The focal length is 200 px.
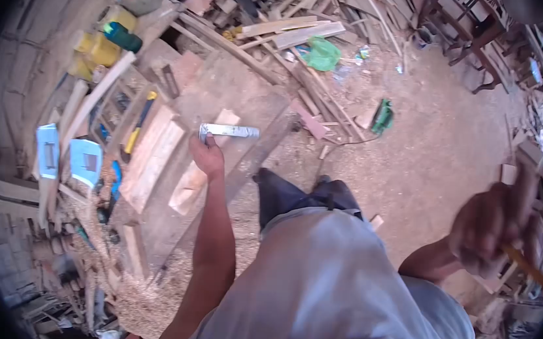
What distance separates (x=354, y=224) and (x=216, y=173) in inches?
14.38

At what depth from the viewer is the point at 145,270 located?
0.74 m

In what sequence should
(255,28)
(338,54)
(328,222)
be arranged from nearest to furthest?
1. (328,222)
2. (255,28)
3. (338,54)

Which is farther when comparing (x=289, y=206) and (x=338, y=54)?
(x=338, y=54)

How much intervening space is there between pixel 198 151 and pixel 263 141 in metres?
0.52

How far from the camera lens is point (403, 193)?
135.7 centimetres

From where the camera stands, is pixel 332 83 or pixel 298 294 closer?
pixel 298 294

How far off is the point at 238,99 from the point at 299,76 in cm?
61.7

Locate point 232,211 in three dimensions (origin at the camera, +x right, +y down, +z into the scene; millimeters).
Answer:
(-287, 312, 1448)

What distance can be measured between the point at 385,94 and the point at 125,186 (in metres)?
1.74

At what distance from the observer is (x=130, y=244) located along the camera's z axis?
0.72m

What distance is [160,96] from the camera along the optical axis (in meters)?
0.69

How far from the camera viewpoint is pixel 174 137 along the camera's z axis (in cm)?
63.7

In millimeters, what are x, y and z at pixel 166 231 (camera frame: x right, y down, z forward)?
(-455, 270, 750)

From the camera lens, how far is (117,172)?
717mm

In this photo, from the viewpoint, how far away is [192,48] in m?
0.88

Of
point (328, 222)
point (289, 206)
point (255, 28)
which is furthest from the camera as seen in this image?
point (255, 28)

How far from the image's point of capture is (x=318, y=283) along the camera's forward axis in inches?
9.03

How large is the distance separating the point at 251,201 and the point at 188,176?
89.7cm

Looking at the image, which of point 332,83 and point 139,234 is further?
point 332,83

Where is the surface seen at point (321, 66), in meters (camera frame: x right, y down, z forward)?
(0.304, -0.638, 1.095)

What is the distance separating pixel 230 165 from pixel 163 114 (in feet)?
1.04

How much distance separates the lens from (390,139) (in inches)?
52.91
